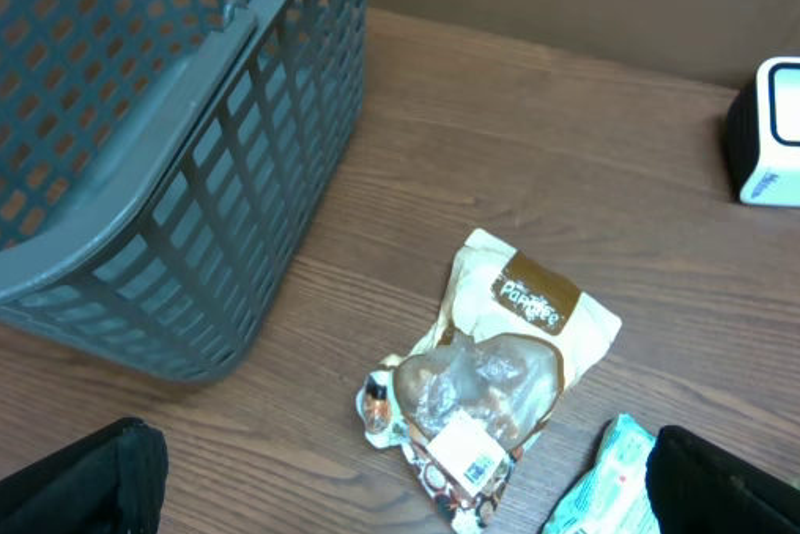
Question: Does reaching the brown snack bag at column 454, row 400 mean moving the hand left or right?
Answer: right

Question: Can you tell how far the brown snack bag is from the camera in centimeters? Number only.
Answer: 38.8

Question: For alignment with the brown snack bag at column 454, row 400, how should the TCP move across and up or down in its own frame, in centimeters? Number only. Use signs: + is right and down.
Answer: (4.0, 18.9)

